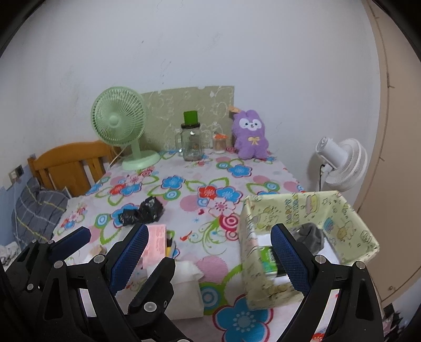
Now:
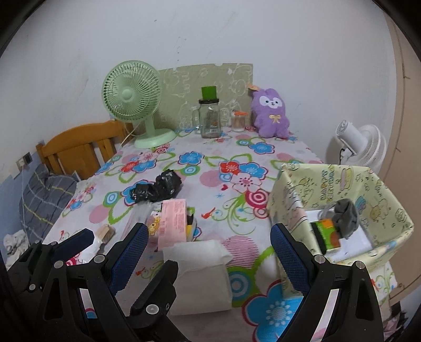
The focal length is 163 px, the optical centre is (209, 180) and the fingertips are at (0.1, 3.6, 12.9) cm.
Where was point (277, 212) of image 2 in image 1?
[242, 237]
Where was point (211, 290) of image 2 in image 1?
[185, 300]
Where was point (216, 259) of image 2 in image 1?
[189, 276]
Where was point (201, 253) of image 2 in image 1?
[178, 271]
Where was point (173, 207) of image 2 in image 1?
[155, 231]
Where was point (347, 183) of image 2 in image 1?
[313, 207]
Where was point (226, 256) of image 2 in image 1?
[197, 274]
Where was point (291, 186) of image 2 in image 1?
[249, 218]
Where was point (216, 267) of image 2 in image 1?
[190, 283]
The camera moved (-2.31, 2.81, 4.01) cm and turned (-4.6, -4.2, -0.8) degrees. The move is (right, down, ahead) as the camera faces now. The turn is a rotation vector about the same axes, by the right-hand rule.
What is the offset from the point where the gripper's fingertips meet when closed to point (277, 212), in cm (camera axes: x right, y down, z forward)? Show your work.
In image 1: (242, 237)
Lens distortion: too large to triangulate
Estimated depth ≈ 19.8 cm
Right of the camera ≈ 9.1 cm
Down from the camera ≈ 4.2 cm
From the fingertips = (right, down, depth) - fingertips = (9.1, 4.2, 19.8) - (0.1, 3.6, 12.9) = (9.0, 0.6, 6.9) cm
Would the fingertips close on that exact spot? no
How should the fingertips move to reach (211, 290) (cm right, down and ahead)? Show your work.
In image 1: (185, 300)
Lens distortion: too large to triangulate
Estimated depth ≈ 15.5 cm
Right of the camera ≈ 0.3 cm
Down from the camera ≈ 12.5 cm
From the fingertips = (right, down, depth) - fingertips = (0.3, 12.5, 15.5) - (0.1, 3.6, 12.9) = (0.2, 8.9, 2.6) cm
Would the fingertips close on that exact spot? no
